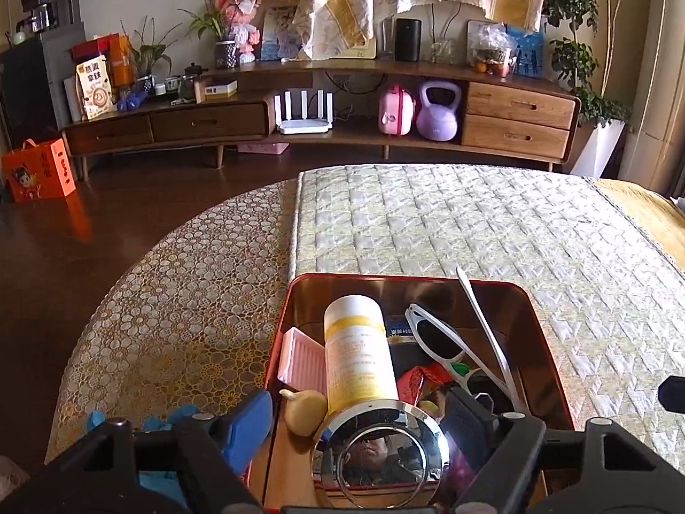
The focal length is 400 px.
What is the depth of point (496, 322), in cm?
32.3
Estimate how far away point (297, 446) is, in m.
0.256
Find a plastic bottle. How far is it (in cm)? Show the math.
Pixel: (358, 362)
Edge pixels: (325, 356), (387, 345)
Size in the image = √((387 - 325)² + (356 - 345)²) = 63 px
Actual size ≈ 4.4 cm
Depth = focal length × actual size / size in the image = 400 × 4.4 / 63 = 27.9 cm
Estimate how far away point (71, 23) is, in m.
1.375
